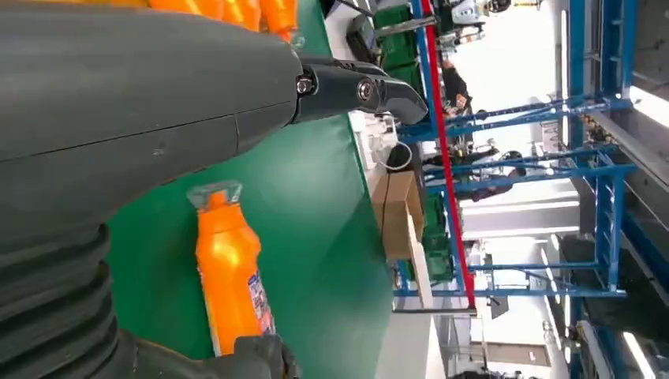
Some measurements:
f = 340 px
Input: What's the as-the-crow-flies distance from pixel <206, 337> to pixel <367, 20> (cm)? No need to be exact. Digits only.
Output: 94
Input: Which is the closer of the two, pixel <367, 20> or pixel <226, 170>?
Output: pixel <226, 170>
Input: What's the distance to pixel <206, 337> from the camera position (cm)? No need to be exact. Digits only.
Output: 39
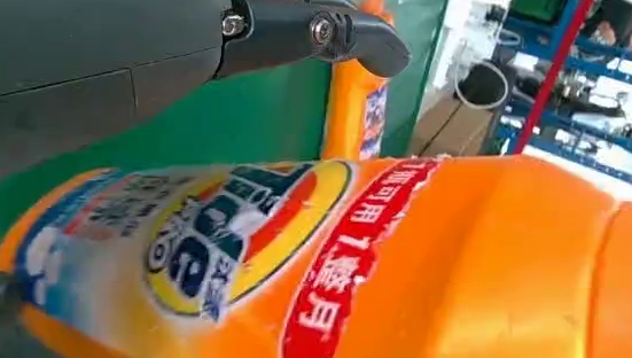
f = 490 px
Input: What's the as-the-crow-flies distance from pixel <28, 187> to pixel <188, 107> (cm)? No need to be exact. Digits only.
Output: 14
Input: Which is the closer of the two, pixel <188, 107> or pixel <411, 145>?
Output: pixel <188, 107>
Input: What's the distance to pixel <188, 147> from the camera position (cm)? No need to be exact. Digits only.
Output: 42
